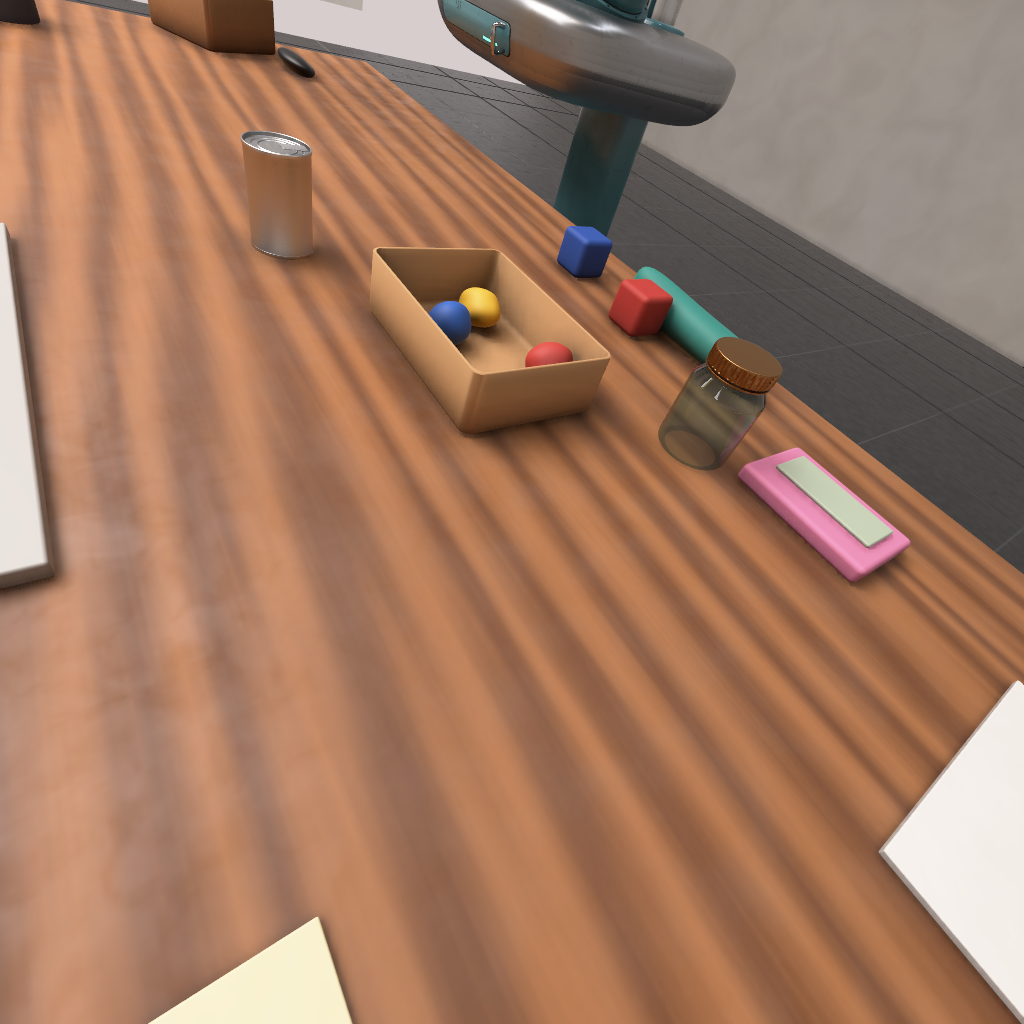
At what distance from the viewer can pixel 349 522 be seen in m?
0.341

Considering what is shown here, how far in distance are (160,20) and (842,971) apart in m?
1.595

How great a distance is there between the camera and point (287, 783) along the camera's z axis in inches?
9.28

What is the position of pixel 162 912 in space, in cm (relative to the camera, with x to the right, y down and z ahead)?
(-13.0, 14.9, 19.8)

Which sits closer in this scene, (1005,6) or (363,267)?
(363,267)

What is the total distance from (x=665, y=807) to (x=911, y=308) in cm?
482.8

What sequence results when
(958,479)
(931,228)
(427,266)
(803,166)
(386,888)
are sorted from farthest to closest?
1. (803,166)
2. (931,228)
3. (958,479)
4. (427,266)
5. (386,888)

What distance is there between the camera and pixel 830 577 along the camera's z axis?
1.396 feet

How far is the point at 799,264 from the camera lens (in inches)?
152.46

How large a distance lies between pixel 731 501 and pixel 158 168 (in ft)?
2.392

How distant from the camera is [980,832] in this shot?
30.1 centimetres

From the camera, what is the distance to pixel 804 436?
22.55 inches

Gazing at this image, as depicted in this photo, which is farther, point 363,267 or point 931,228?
point 931,228

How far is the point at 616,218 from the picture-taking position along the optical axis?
3.488 m

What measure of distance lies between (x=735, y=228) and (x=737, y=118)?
55.36 inches

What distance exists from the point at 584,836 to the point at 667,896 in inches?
1.74

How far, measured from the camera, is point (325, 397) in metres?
0.417

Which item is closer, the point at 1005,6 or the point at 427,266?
the point at 427,266

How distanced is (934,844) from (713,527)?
0.230 metres

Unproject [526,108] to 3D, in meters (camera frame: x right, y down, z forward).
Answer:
(0.142, -3.949, 5.188)

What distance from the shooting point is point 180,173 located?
0.618 meters

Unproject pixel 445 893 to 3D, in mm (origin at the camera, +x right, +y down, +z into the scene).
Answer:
(-28, 161, 223)

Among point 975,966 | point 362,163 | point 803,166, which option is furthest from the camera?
point 803,166
